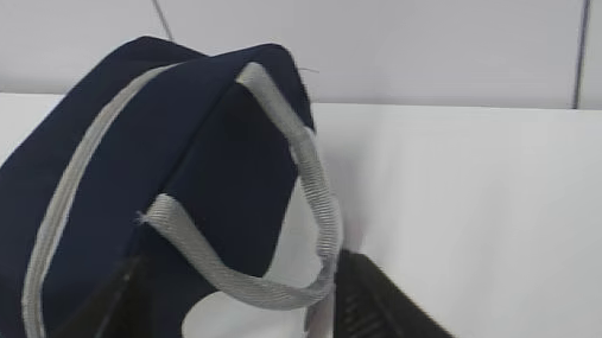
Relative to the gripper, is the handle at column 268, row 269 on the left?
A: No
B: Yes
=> A
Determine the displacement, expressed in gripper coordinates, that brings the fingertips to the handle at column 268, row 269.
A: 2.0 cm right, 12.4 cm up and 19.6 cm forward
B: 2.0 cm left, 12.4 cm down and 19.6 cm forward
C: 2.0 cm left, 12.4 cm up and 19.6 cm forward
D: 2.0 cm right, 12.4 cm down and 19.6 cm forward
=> D
